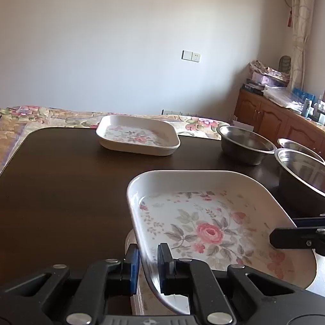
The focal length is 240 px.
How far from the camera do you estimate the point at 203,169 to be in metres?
0.386

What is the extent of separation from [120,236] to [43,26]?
6.682ft

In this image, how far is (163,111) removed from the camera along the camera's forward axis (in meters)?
2.200

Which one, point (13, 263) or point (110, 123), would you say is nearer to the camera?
point (13, 263)

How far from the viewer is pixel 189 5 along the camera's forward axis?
1.764m

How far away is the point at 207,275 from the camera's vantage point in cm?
8.1

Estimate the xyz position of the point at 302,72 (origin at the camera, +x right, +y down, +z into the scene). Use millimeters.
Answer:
(1265, -855, 1809)

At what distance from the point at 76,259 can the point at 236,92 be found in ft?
7.725

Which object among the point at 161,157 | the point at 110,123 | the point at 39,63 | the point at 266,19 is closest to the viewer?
the point at 161,157

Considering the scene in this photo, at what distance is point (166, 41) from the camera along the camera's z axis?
1.897m

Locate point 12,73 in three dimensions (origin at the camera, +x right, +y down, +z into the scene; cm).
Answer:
(-125.6, -81.4, 167.2)

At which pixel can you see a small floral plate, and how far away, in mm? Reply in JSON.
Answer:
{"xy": [138, 134], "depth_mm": 454}

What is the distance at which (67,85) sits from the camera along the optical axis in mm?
1868

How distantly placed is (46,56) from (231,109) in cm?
179.2

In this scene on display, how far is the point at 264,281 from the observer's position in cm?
7.4

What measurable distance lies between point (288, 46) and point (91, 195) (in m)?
2.541

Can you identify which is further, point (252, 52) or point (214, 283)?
point (252, 52)

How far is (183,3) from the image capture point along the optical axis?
5.732 feet
